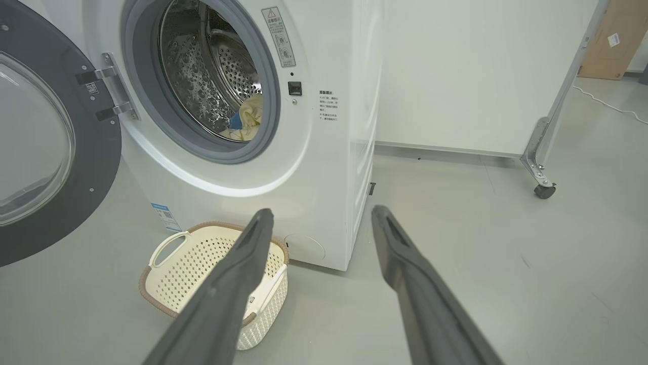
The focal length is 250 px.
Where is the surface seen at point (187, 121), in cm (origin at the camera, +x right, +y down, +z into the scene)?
(-31.5, -13.6, 58.3)

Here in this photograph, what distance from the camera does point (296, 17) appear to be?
33.6cm

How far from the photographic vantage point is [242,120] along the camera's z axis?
711 millimetres

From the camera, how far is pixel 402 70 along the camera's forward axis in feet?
3.014

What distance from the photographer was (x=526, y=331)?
51.8 centimetres

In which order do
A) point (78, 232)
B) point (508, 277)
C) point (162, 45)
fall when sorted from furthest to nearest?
point (78, 232) > point (508, 277) > point (162, 45)

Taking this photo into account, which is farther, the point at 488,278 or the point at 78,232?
the point at 78,232

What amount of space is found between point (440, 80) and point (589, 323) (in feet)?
2.637

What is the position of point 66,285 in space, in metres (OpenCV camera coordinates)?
(-0.729, 0.301, 0.678)

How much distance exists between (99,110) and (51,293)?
22.86 inches

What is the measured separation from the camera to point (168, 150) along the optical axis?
590mm

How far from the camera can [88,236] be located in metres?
0.834

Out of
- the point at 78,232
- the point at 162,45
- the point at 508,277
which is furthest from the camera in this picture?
the point at 78,232

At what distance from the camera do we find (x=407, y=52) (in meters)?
0.883

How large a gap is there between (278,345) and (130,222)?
0.726m

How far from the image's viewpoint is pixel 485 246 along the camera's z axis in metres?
0.712

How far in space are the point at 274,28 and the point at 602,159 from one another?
1.519m

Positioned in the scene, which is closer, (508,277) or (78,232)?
(508,277)

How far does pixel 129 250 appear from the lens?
2.556ft

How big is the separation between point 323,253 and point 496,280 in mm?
448

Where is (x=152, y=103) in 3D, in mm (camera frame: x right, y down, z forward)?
(-358, -162, 519)

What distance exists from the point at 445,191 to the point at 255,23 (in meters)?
0.833

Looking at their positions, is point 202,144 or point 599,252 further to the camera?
point 599,252
